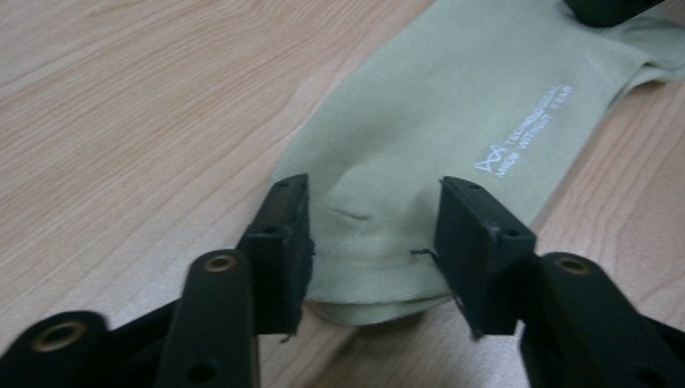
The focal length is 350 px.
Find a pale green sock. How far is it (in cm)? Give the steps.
Pixel: (477, 102)
Edge pixels: (383, 47), (538, 210)
Span in the image = √((538 - 383)² + (210 - 47)²) = 225 px
True span ≈ 7.1 cm
Distance = focal length · true span / span in the image = 350 · 7.1 / 225 = 11.0 cm
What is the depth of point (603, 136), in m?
0.130
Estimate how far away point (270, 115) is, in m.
0.133
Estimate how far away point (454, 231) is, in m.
0.083
